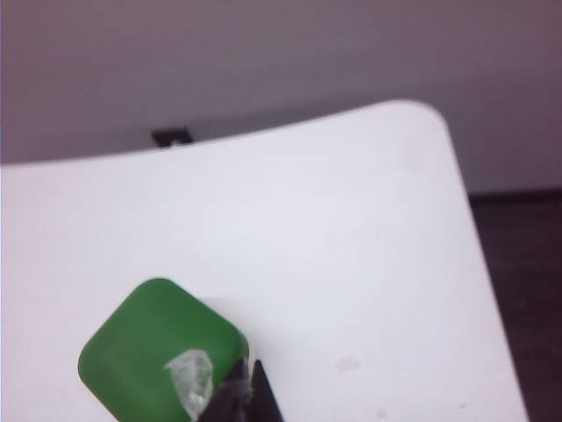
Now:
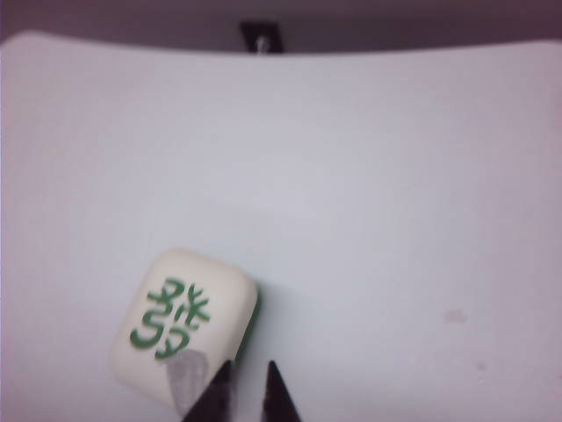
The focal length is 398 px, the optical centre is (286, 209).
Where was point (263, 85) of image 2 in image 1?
[148, 177]
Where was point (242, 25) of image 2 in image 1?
[154, 134]
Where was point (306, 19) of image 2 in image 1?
[211, 120]
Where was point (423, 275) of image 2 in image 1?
[313, 328]
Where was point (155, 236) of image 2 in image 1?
[39, 348]
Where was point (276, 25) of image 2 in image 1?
[185, 129]
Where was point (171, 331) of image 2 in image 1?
out of view
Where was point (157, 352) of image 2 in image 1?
out of view
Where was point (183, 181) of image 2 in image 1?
[70, 283]
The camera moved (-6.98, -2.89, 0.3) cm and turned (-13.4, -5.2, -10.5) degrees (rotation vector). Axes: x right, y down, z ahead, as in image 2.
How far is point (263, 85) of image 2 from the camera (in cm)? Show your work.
Same point in image 1: (148, 177)
Lens distortion: small
With the camera's turn undone = (148, 177) rotated by (13.4, 5.2, 10.5) degrees = (198, 60)
Shift in x = 198 - 263 = -65 px
Pixels from centre = 198 - 286 = -88 px
Depth = (focal length · move right - pixels from centre · move ahead) / shift = (398 · (-6.98) - (-88) · 0.3) / (-65) = (-2778.04 - (-26.4)) / (-65) = -2751.64 / (-65) = 42.3 cm
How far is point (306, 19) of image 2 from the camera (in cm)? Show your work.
Same point in image 1: (211, 120)
Lens distortion: small
With the camera's turn undone = (211, 120) rotated by (13.4, 5.2, 10.5) degrees = (271, 7)
Shift in x = 271 - 306 = -35 px
Pixels from centre = 271 - 286 = -15 px
Depth = (focal length · move right - pixels from centre · move ahead) / shift = (398 · (-6.98) - (-15) · 0.3) / (-35) = (-2778.04 - (-4.5)) / (-35) = -2773.54 / (-35) = 79.2 cm
